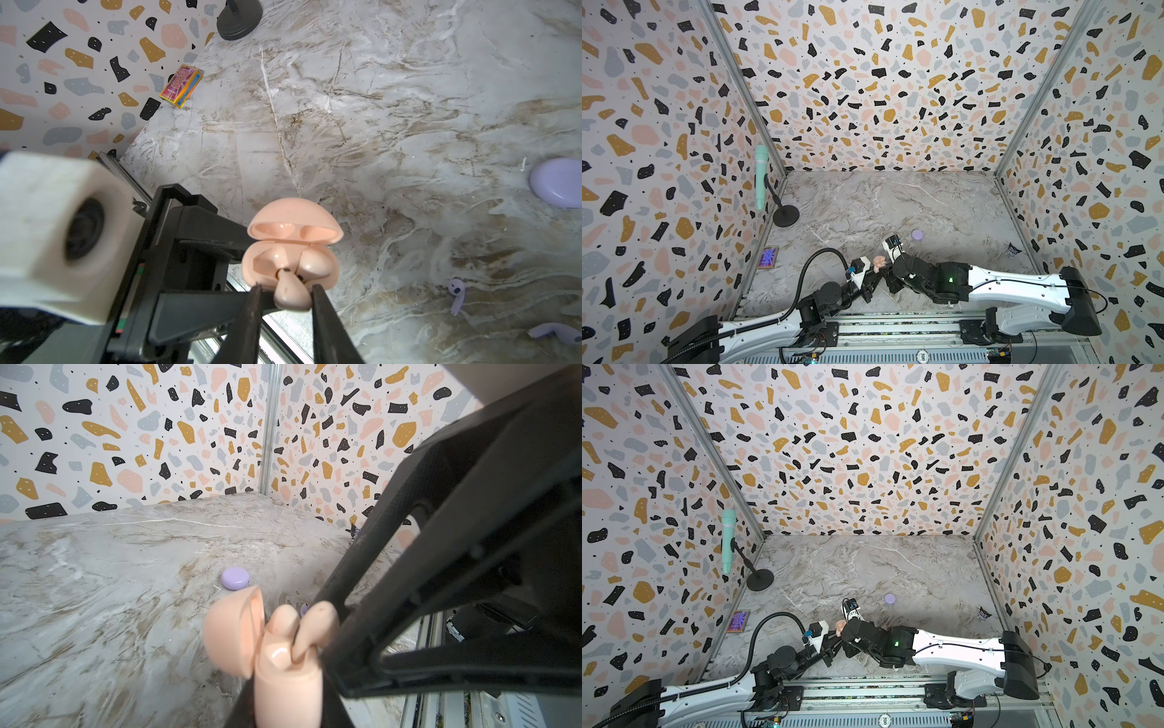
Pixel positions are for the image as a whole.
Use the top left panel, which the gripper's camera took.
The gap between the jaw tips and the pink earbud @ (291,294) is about 1.0 centimetres.
